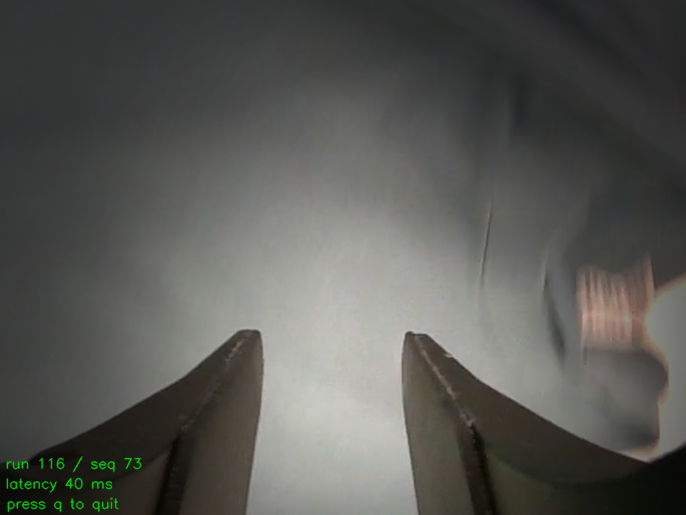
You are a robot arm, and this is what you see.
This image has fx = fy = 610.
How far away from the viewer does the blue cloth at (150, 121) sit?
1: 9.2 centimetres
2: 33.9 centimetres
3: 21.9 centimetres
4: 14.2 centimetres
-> 3
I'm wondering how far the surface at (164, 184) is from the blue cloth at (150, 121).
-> 2.4 centimetres
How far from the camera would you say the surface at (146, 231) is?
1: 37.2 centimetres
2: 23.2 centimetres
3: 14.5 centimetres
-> 2
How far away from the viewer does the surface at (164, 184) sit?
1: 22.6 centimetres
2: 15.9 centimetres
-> 1
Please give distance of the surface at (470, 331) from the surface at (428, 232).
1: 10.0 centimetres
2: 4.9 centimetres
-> 2
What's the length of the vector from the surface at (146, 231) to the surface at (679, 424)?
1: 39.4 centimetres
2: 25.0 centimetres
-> 2
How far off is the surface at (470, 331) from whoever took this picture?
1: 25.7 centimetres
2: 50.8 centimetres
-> 1
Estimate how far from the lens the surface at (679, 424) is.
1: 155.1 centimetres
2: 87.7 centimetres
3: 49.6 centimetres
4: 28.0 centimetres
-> 4
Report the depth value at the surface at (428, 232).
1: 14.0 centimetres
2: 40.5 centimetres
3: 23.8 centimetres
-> 3
